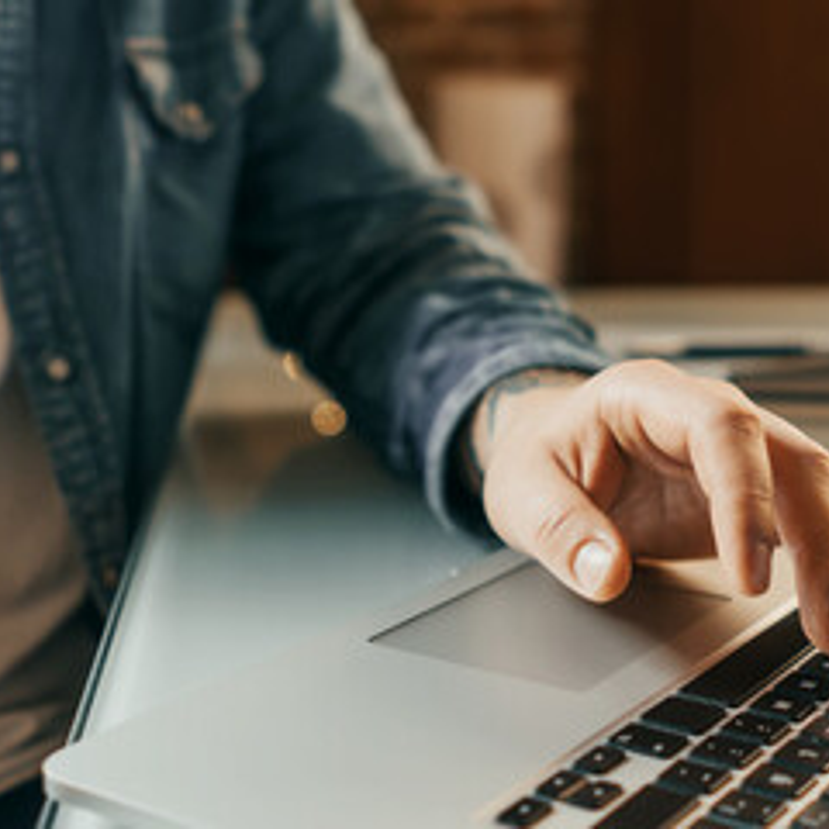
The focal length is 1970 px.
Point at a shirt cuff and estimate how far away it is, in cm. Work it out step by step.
Position in the image: (461, 412)
Edges: (430, 506), (547, 340)
Size in pixels = √((547 − 430)² + (506 − 340)²) = 203 px
True size ≈ 8.0 cm
Distance from the camera = focal length × true size / size in pixels = 1970 × 8.0 / 203 = 77.6 cm
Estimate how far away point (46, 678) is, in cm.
85.8
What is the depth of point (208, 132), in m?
0.924
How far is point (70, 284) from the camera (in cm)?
86.3
